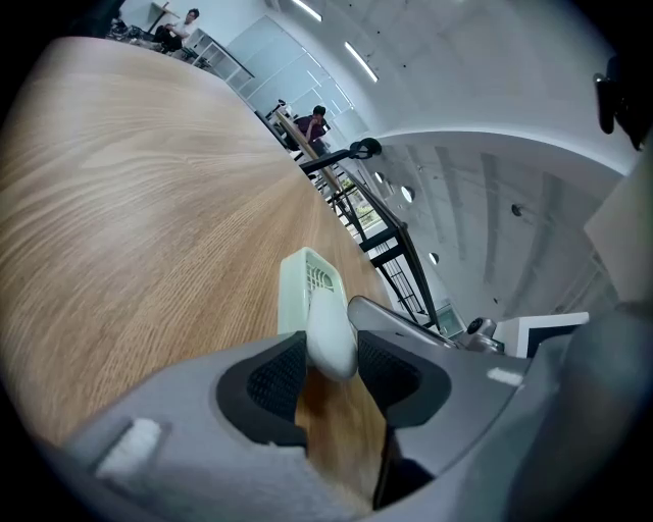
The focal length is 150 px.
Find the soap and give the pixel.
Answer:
(330,329)

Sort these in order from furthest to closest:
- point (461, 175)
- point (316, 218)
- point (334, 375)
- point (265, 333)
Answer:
point (461, 175)
point (316, 218)
point (265, 333)
point (334, 375)

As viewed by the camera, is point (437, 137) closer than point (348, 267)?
No

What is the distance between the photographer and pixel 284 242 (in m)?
0.20

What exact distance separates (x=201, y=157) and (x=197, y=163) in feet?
0.05

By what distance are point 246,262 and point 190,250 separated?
0.05 meters

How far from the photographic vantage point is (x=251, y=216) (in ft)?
0.54

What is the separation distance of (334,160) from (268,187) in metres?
0.72

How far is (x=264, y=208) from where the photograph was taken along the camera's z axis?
0.644ft

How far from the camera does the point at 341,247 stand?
43.7 cm

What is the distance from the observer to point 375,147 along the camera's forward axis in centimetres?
82.2

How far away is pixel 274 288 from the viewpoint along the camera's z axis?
146 mm

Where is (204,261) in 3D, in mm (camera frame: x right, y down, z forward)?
(-91, 2, 95)

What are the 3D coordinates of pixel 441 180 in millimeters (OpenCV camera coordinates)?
(3380, -2333, 3741)

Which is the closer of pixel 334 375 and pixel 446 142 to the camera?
pixel 334 375

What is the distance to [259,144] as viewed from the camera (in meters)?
0.29

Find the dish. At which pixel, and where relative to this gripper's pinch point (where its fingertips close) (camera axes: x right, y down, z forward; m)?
[299,281], offset (-0.035, -0.031, 0.033)

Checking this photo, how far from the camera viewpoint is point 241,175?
18.1cm

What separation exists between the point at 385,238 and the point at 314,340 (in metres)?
0.82
